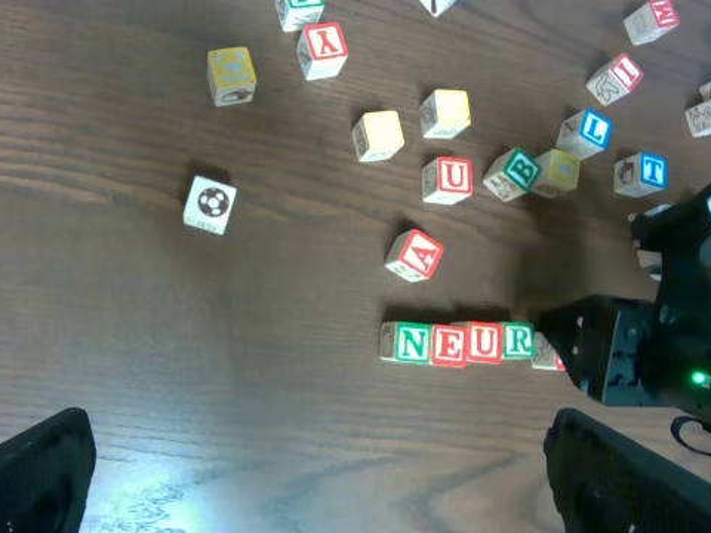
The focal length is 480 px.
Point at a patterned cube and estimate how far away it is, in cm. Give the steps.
Pixel: (449, 171)
Edges: (422, 180), (471, 180)
Size in pixels = 471 - 422 = 49 px
Real size: about 3.9 cm
Depth = focal length * real size / size in pixels = 480 * 3.9 / 49 = 38.2 cm
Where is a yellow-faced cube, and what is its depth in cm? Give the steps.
Pixel: (376, 132)
Edges: (373, 113), (382, 159)
Size in pixels = sqrt((382 - 373)^2 + (159 - 113)^2) = 47 px
Real size: about 3.7 cm
Depth = focal length * real size / size in pixels = 480 * 3.7 / 47 = 37.8 cm
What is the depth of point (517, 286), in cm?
42.2
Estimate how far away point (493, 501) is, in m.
0.389
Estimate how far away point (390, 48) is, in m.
0.425
